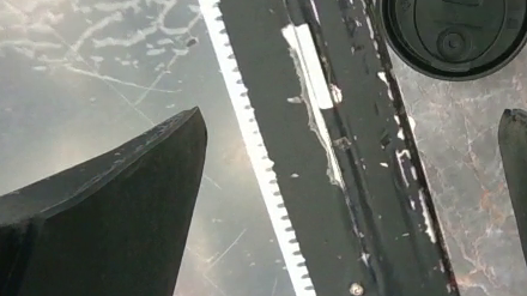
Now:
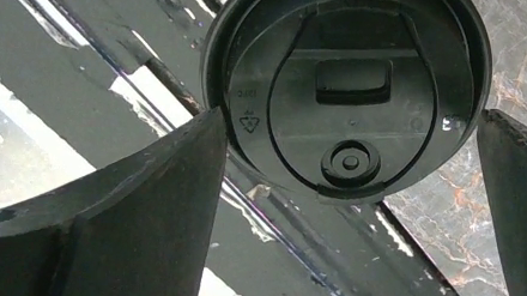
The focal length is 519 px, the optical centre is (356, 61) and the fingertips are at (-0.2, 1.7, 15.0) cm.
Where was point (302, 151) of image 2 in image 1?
[429, 28]
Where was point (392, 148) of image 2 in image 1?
[477, 37]
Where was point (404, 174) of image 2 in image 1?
[475, 61]
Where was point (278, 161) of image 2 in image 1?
[415, 32]
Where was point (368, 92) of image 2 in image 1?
[468, 2]
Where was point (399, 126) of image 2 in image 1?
[483, 23]
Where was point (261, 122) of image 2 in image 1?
[411, 6]
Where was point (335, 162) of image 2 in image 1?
[445, 40]
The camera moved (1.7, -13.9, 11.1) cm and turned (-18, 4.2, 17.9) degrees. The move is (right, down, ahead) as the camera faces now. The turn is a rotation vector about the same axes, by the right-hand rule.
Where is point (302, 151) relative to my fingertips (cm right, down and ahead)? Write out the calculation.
In image 1: (429, 28)
Lens distortion: small
With the camera's turn undone = (429, 28) rotated by (18, -4.2, -17.9) degrees = (354, -158)
Parallax in y = -158 - 151 = -309 px
Pixels from centre = -158 - 61 = -219 px
Depth = (focal length * move down - pixels from centre * move ahead) / parallax = (519 * (-13.9) - (-219) * 11.1) / (-309) = (-7214.1 - (-2430.9)) / (-309) = -4783.2 / (-309) = 15.5 cm
Right of the camera = (x - centre x) * depth / focal length = (302 - 356) * 15.5 / 519 = -1.6 cm
Down from the camera = (y - centre y) * depth / focal length = (151 - 61) * 15.5 / 519 = 2.7 cm
Offset = (right, down, depth) - fingertips = (-1.6, 2.7, 15.5) - (-0.2, 1.7, 15.0) = (-1.4, 1.0, 0.5) cm
Between the fingers? maybe
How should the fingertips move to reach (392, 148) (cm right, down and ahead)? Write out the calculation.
In image 1: (477, 37)
Lens distortion: small
With the camera's turn undone = (477, 37) rotated by (18, -4.2, -17.9) degrees = (405, -164)
Parallax in y = -164 - 148 = -312 px
Pixels from centre = -164 - 61 = -225 px
Depth = (focal length * move down - pixels from centre * move ahead) / parallax = (519 * (-13.9) - (-225) * 11.1) / (-312) = (-7214.1 - (-2497.5)) / (-312) = -4716.6 / (-312) = 15.1 cm
Right of the camera = (x - centre x) * depth / focal length = (392 - 356) * 15.1 / 519 = 1.0 cm
Down from the camera = (y - centre y) * depth / focal length = (148 - 61) * 15.1 / 519 = 2.5 cm
Offset = (right, down, depth) - fingertips = (1.0, 2.5, 15.1) - (-0.2, 1.7, 15.0) = (1.2, 0.8, 0.1) cm
Between the fingers? yes
